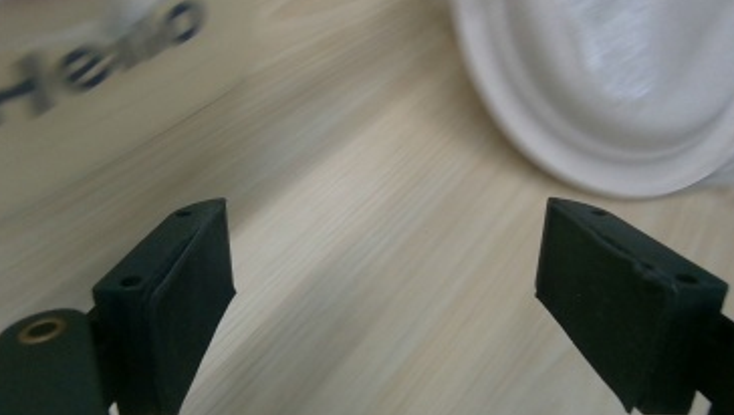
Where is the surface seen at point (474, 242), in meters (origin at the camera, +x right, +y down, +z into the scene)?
(0.044, 0.014, 0.180)

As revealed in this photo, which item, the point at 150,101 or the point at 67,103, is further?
the point at 150,101

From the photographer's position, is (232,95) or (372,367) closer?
(372,367)

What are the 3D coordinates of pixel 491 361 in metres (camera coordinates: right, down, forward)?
(0.044, 0.055, 0.158)

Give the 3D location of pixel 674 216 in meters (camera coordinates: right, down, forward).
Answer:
(0.146, 0.004, 0.211)

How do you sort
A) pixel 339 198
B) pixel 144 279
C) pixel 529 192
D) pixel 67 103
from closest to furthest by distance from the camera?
pixel 144 279
pixel 67 103
pixel 339 198
pixel 529 192

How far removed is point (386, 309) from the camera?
0.520 feet

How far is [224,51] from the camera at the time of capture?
0.164 metres

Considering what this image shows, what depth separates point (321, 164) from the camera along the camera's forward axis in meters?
0.181

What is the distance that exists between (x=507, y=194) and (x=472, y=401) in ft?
0.291

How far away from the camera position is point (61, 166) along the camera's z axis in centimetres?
13.7

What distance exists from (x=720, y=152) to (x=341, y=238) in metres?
0.191

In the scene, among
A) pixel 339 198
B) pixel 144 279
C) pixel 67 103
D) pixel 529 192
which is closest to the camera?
pixel 144 279

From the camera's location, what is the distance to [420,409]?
145 millimetres

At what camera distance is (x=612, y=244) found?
81mm

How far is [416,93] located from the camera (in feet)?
0.698

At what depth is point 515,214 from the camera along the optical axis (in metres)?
0.191

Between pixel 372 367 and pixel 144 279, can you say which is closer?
pixel 144 279

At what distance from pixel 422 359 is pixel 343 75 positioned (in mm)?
132

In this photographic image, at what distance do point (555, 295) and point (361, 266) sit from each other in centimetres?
7.9

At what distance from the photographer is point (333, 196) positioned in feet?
0.576

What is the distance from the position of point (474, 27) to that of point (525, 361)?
13.3 centimetres

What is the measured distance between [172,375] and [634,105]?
199mm
